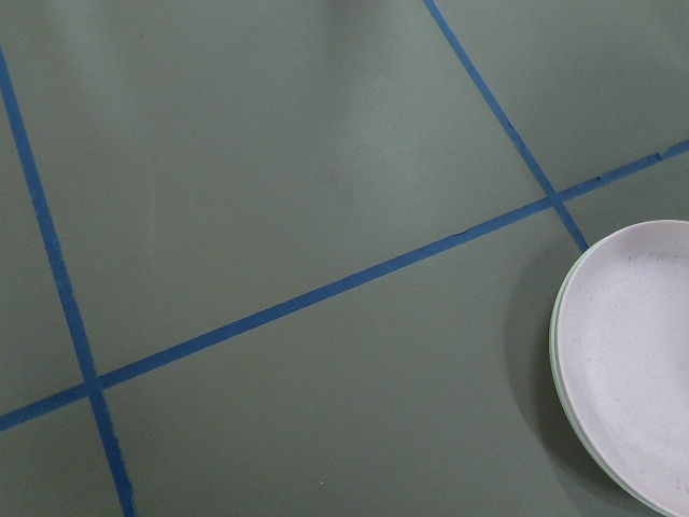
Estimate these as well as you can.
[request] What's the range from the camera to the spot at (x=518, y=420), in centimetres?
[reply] It's roughly 37.7 cm from the lens.
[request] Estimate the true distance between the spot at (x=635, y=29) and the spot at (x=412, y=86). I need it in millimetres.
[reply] Best guess: 262 mm.
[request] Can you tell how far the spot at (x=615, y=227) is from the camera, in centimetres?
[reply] 44.2 cm from the camera.
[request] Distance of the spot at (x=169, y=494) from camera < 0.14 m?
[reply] Nope.
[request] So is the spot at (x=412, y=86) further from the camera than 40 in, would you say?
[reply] Nope.
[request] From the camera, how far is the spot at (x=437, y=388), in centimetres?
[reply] Roughly 37.8 cm from the viewpoint.
